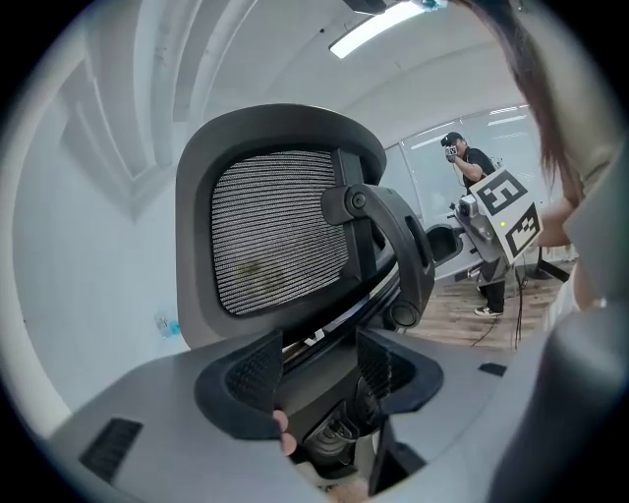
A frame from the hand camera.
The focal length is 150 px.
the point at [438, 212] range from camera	1.90 meters.
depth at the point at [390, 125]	1.67 meters.
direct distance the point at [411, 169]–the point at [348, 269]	2.70 meters.
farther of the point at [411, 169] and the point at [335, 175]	The point at [411, 169].
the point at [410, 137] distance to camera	1.75 meters.
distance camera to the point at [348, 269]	0.12 meters.
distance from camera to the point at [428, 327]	1.13 meters.
